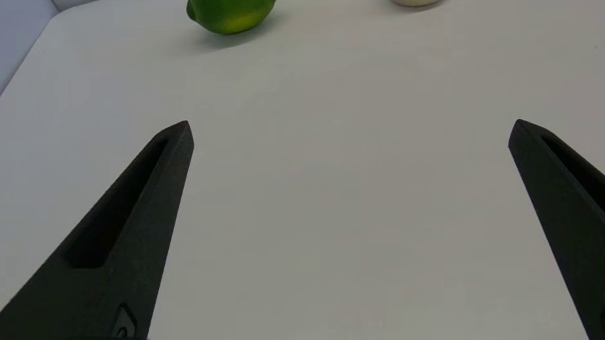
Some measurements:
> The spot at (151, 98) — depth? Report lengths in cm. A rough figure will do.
~39 cm
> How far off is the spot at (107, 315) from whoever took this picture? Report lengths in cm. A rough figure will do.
~7 cm
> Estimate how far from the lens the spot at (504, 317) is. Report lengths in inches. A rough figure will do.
~7 in
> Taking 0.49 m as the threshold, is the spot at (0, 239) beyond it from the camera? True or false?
False
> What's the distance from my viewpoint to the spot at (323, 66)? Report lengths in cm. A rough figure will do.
~36 cm
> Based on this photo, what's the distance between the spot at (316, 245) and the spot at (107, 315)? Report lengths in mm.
~171 mm
